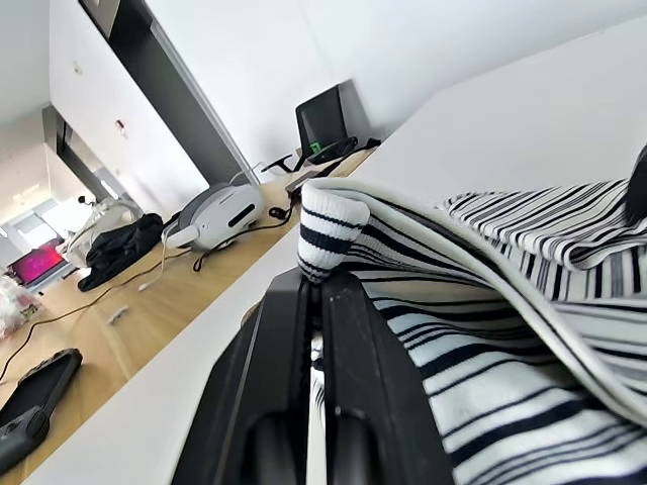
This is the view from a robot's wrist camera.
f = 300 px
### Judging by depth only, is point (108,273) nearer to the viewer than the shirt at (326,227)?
no

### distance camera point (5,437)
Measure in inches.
approximately 12.8 inches

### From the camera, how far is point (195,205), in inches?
approximately 23.8 inches

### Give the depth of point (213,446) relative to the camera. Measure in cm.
approximately 5.1 centimeters

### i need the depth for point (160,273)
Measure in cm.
approximately 71.3 centimeters

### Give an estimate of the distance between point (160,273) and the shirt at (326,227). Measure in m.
approximately 0.744 meters

